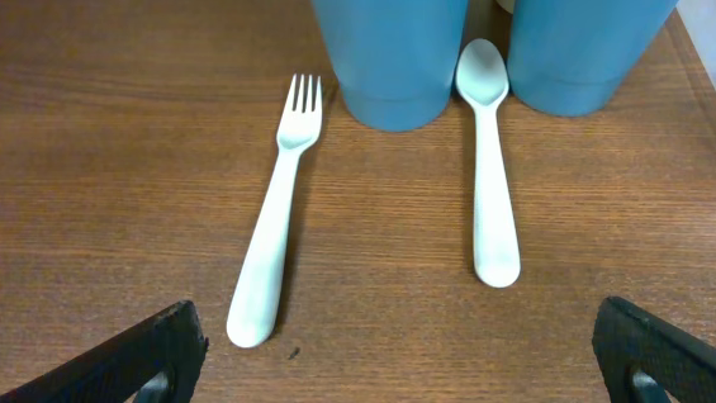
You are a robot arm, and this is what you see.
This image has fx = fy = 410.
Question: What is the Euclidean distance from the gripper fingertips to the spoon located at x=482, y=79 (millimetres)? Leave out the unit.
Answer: 195

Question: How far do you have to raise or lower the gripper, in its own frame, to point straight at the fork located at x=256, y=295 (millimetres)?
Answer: down: 62

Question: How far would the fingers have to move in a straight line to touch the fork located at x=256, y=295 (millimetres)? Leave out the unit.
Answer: 119

